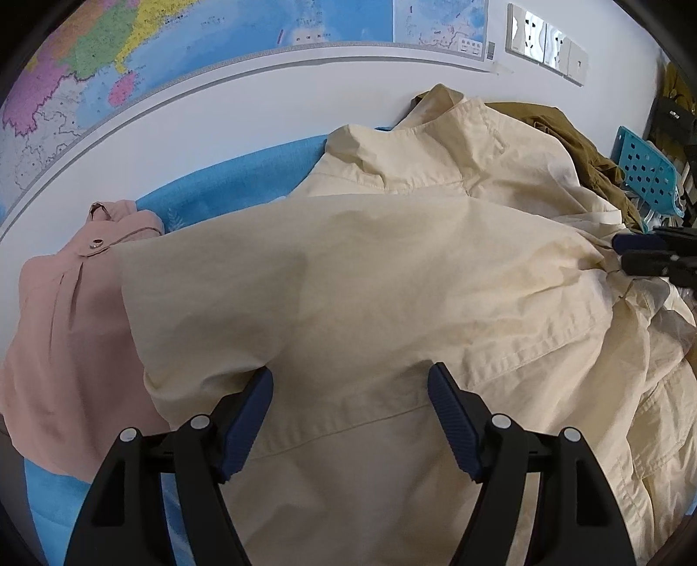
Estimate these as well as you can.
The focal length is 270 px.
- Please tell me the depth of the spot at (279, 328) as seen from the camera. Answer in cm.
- Approx. 10.4 cm
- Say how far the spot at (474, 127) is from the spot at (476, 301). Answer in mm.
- Approx. 171 mm
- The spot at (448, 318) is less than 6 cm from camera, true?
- No
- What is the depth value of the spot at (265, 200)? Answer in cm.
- Approx. 26.2 cm
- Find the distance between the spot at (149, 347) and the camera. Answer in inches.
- Approx. 3.4 in
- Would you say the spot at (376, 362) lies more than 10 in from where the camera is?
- No
